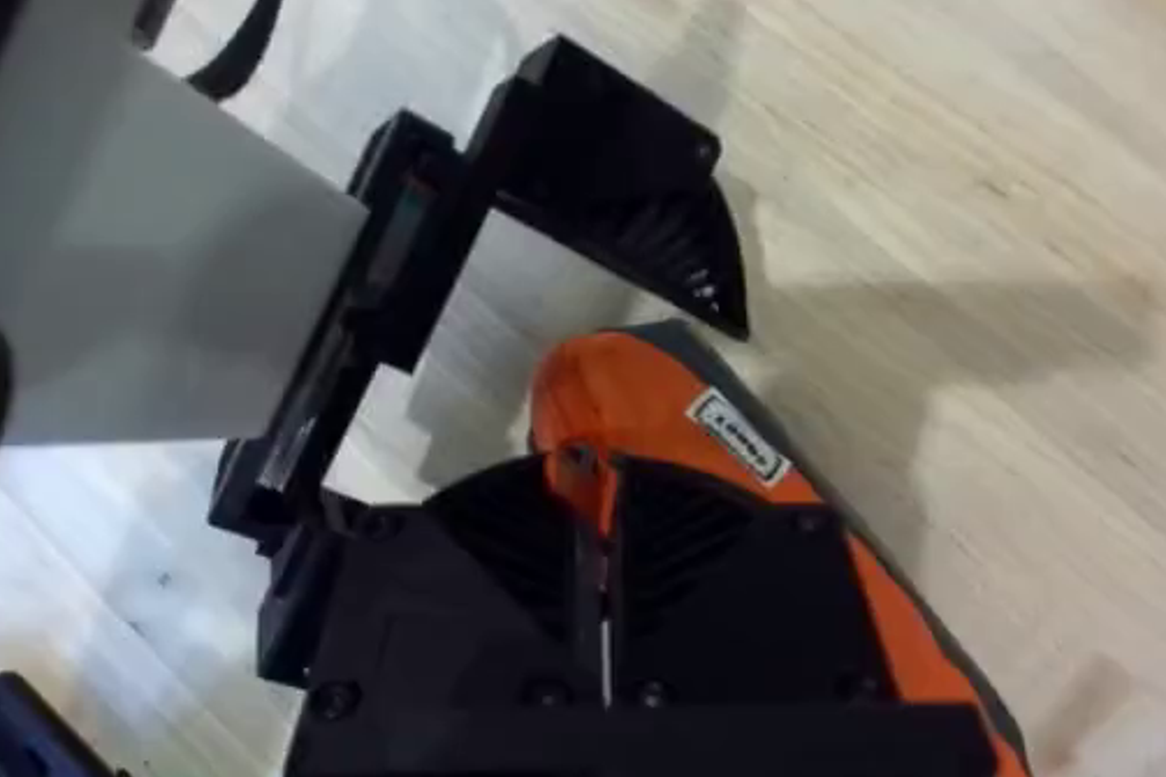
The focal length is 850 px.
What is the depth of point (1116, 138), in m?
0.29
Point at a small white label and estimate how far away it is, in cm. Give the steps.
Location: (715, 416)
Endpoints: (698, 398), (780, 480)
Apparent size = sqrt((780 - 698)^2 + (480 - 398)^2) = 116 px
Actual size ≈ 3.5 cm
Distance = focal length * actual size / apparent size = 850 * 3.5 / 116 = 25.6 cm
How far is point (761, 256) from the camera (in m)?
0.32
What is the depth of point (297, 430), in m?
0.19
